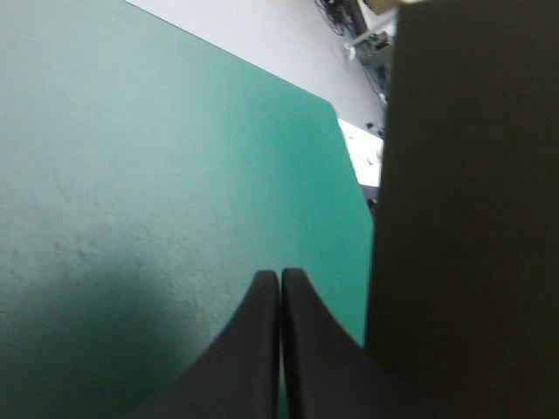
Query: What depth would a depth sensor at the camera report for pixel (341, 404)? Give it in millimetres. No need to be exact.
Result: 60mm
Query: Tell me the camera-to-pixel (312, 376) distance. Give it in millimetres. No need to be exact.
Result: 69mm
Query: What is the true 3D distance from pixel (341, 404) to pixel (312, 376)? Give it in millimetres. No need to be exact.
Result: 9mm
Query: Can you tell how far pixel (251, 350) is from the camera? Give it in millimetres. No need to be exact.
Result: 78mm
